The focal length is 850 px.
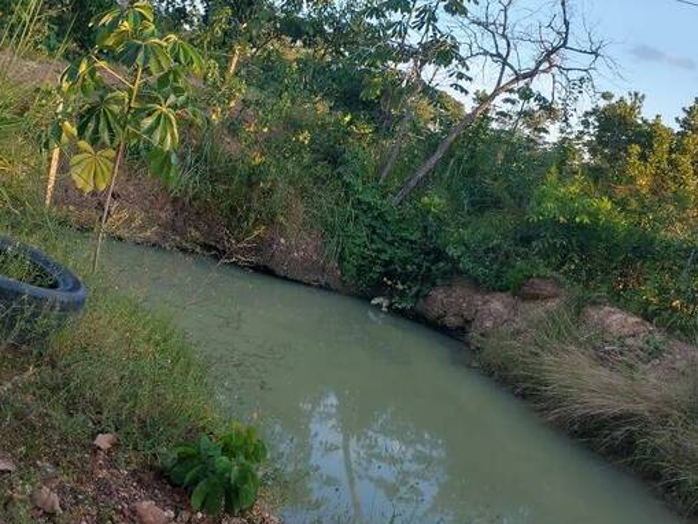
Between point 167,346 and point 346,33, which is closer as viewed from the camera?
point 167,346

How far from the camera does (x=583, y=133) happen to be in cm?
1477

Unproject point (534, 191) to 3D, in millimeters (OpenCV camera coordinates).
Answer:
(2384, -911, 10988)

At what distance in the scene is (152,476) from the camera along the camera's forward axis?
3.48 meters

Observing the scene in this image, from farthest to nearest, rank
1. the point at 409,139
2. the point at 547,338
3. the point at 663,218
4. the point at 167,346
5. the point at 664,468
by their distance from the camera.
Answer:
the point at 409,139 → the point at 663,218 → the point at 547,338 → the point at 664,468 → the point at 167,346

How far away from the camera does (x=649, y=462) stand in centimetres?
649

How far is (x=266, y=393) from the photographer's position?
583cm

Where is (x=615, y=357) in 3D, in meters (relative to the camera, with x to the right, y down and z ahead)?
(2.41, 0.87, 7.78)

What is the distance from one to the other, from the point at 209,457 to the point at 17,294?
3.65ft

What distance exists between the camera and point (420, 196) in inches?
466

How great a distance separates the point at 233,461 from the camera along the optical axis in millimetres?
3381

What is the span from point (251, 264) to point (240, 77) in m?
2.96

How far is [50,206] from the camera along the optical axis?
6003 millimetres

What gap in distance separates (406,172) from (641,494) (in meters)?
6.88

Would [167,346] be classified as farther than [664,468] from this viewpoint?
No

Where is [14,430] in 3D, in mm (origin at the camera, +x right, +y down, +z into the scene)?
(-1285, 645, 3230)

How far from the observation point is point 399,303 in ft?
34.1

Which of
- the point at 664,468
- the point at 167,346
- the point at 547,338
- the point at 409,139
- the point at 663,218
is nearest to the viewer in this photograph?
the point at 167,346

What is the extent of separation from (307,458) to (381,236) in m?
6.01

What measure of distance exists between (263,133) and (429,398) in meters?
4.95

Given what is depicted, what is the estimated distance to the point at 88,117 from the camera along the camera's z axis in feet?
15.6

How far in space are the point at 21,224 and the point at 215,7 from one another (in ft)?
27.5

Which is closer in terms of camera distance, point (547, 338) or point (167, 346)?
point (167, 346)
